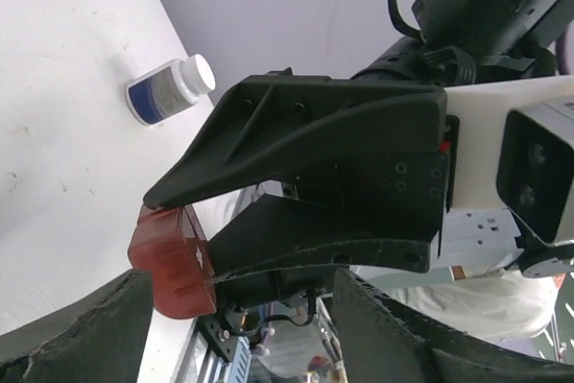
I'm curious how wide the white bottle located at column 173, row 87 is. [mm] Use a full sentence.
For the white bottle located at column 173, row 87, the width is 48mm.
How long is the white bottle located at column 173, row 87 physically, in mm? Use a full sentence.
The length of the white bottle located at column 173, row 87 is about 95mm.
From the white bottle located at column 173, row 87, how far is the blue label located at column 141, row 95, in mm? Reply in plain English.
Straight-line distance, the white bottle located at column 173, row 87 to the blue label located at column 141, row 95: 38mm.
